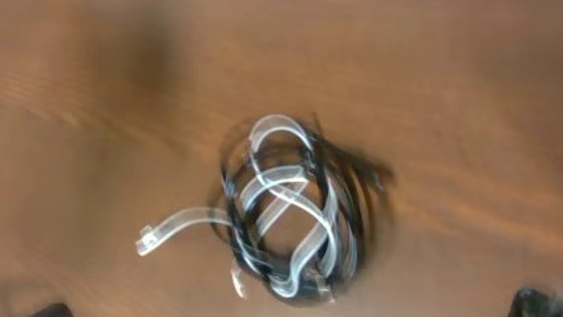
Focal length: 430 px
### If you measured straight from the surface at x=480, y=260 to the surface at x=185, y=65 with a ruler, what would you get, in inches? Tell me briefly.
The Euclidean distance from the surface at x=480, y=260 to the surface at x=185, y=65 measures 14.0 inches.

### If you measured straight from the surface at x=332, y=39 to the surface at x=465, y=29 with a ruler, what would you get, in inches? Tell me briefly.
The Euclidean distance from the surface at x=332, y=39 to the surface at x=465, y=29 measures 4.6 inches.

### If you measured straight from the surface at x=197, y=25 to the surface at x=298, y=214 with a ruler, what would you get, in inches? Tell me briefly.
The Euclidean distance from the surface at x=197, y=25 to the surface at x=298, y=214 measures 10.2 inches.

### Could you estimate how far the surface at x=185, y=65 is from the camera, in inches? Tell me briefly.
The z-distance from the camera to the surface at x=185, y=65 is 19.1 inches.

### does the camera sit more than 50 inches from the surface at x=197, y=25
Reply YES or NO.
NO.

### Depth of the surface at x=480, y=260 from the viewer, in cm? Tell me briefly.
In this image, the depth of the surface at x=480, y=260 is roughly 30.2 centimeters.

